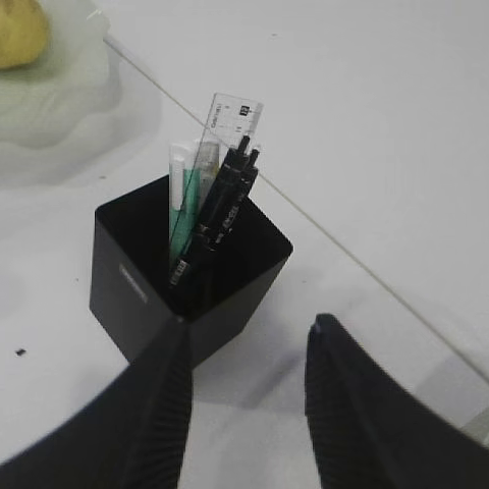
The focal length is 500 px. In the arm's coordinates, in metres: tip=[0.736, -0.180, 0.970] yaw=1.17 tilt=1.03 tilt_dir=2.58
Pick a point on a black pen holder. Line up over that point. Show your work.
Black pen holder: pixel (132, 300)
Spot straight below the gripper: (148, 459)
Gap right in the picture ≈ -0.022 m
Gap up in the picture ≈ 0.060 m
Picture right, in the arm's axes = (cos(yaw), sin(yaw)) = (cos(1.17), sin(1.17)) = (0.390, 0.921)
Picture up, in the arm's axes = (-sin(yaw), cos(yaw)) = (-0.921, 0.390)
Move = gap right × picture right + gap up × picture up = -0.022 × (0.390, 0.921) + 0.060 × (-0.921, 0.390) = (-0.064, 0.003) m
New position = tip + move = (0.736, -0.180) + (-0.064, 0.003) = (0.672, -0.177) m
Distance to move = √((-0.064)² + 0.003²) = 0.064 m
Lined up before moving (within 0.02 m)? 0.064 ≥ 0.02, so no
